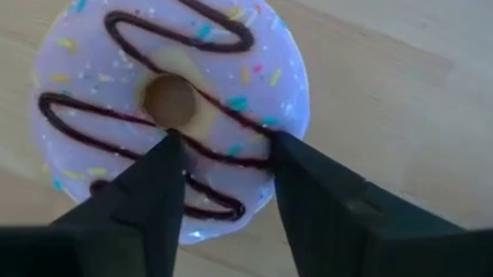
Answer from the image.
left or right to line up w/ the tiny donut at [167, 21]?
Left
